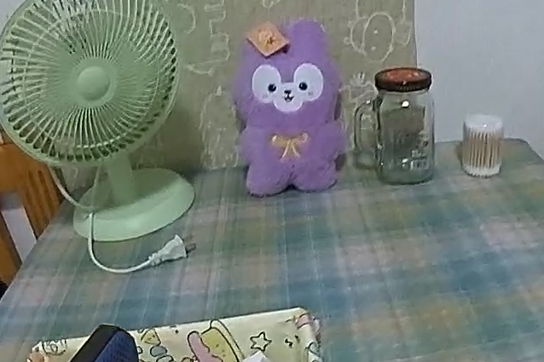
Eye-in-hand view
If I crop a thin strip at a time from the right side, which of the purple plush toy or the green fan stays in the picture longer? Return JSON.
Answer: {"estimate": "the green fan"}
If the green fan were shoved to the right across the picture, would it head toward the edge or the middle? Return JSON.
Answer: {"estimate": "the middle"}
